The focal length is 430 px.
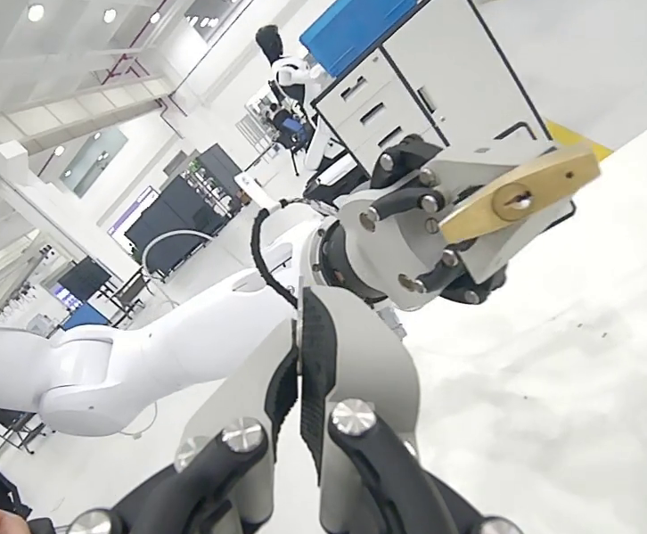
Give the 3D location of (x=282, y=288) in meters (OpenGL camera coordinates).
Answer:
(-0.030, -0.014, -0.322)

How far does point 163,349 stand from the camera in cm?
38.4

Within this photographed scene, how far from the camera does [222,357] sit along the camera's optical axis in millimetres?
369

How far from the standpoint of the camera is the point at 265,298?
35.2cm

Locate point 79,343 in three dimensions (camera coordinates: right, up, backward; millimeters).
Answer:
(-250, -76, -406)

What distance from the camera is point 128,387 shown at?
0.386 metres

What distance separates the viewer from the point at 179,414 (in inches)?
114.80

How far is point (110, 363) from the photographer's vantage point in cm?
39.4

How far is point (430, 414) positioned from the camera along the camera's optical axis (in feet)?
1.295

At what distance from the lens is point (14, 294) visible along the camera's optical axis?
19.484ft

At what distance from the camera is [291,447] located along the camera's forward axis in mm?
1770

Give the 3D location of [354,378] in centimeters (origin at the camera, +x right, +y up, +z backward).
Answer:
(0.8, -2.6, -10.1)
